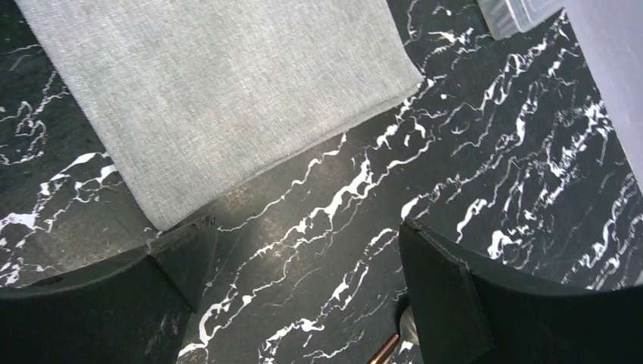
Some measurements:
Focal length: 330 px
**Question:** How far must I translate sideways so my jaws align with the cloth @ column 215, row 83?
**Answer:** 68 mm left

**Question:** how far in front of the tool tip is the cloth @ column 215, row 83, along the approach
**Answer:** 129 mm

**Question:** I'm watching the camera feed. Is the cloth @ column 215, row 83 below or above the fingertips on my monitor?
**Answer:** above

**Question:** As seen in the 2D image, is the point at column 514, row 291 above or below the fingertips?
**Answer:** below

